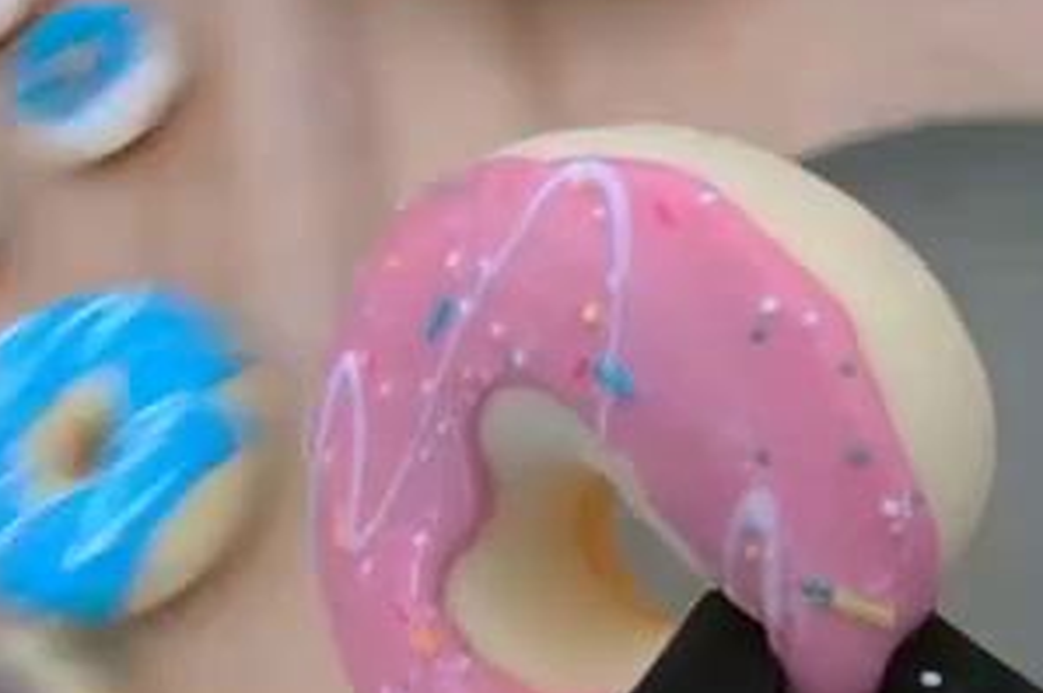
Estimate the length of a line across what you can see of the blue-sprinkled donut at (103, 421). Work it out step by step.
True size ≈ 7.8 cm
Opposite edges: (56, 619), (138, 293)
Size in pixels = √((138 - 56)² + (619 - 293)²) = 336 px
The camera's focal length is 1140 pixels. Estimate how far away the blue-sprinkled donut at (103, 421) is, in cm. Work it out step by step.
Distance = focal length × true size / size in pixels = 1140 × 7.8 / 336 = 26.5 cm
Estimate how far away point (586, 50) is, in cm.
28.9
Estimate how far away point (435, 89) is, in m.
0.30
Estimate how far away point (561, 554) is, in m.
0.12
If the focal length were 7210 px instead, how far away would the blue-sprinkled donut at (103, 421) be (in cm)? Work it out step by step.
Distance = focal length × true size / size in pixels = 7210 × 7.8 / 336 = 167.4 cm
